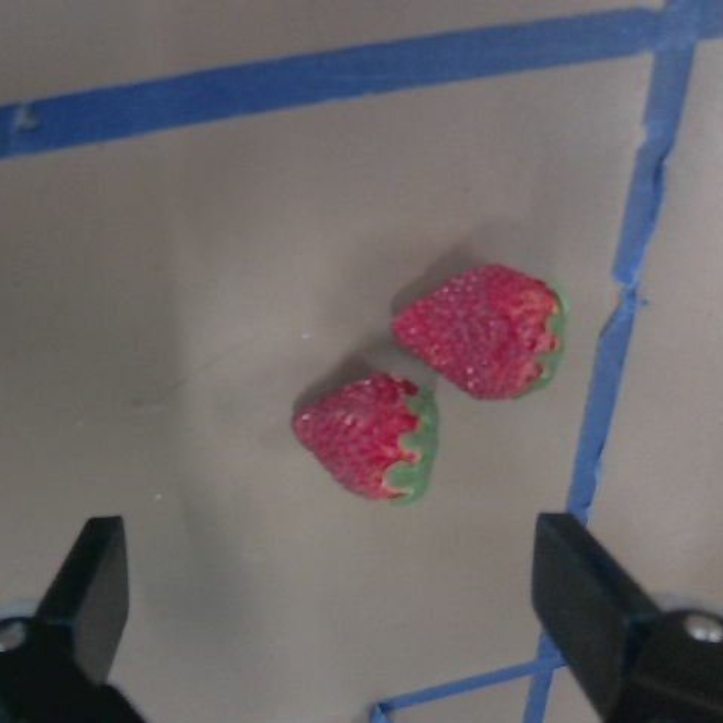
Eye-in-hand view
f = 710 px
Depth estimate for the strawberry @ (372, 432), please. Round it. Answer in a sentence.

The strawberry @ (372, 432) is at a depth of 6 inches.

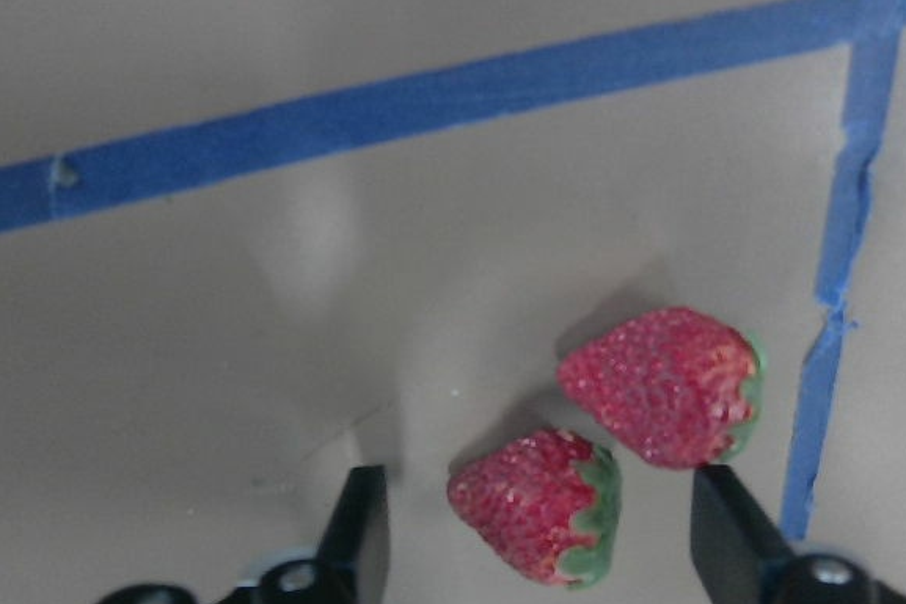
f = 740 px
Depth estimate for the strawberry @ (540, 499), please. Round it. Answer in a sentence.

The strawberry @ (540, 499) is at a depth of 6 inches.

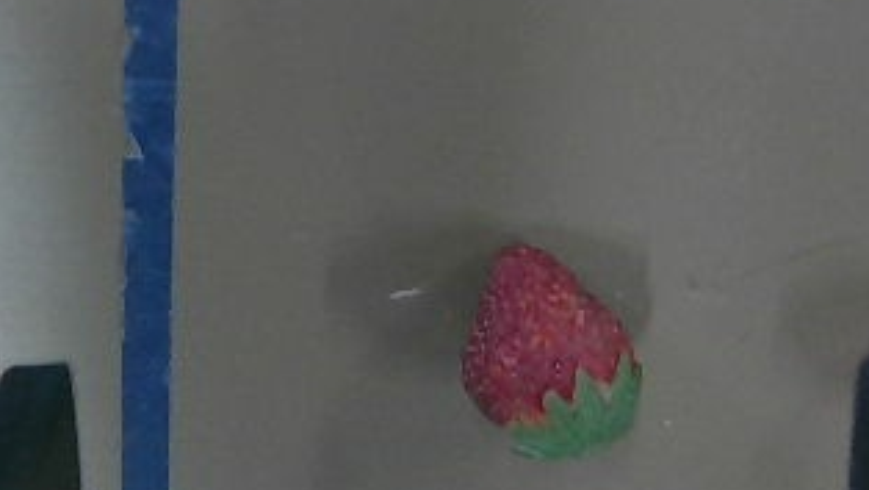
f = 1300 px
Depth estimate for the strawberry @ (552, 372), please. Round it. Answer in a sentence.

The strawberry @ (552, 372) is at a depth of 9 inches.

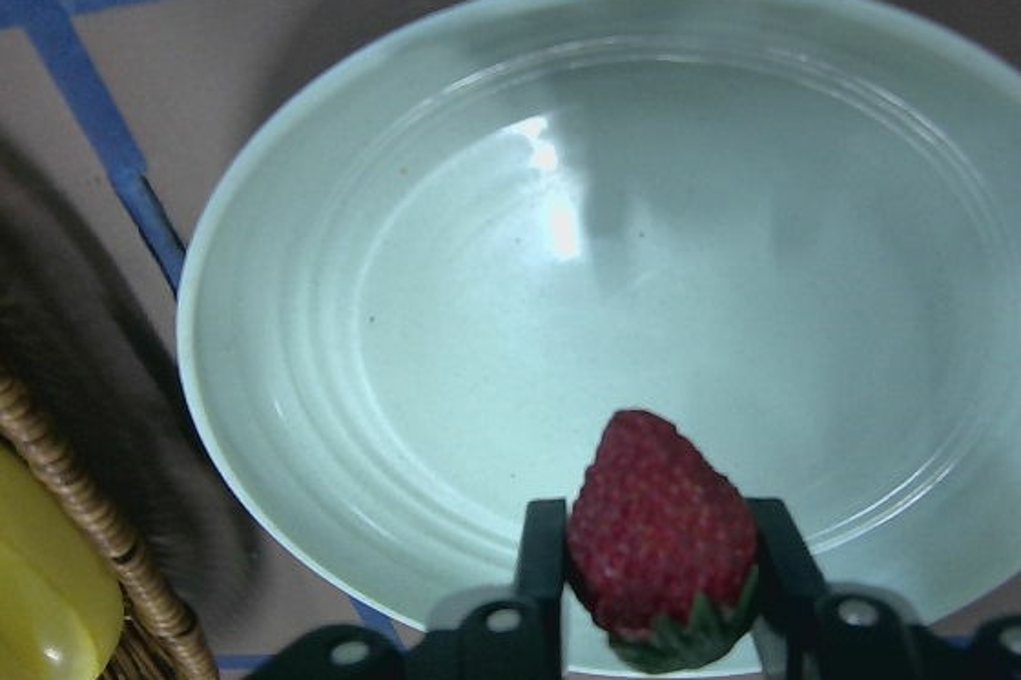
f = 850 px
Depth estimate for the strawberry @ (662, 538), please. Round it. Answer in a sentence.

The strawberry @ (662, 538) is at a depth of 5 inches.

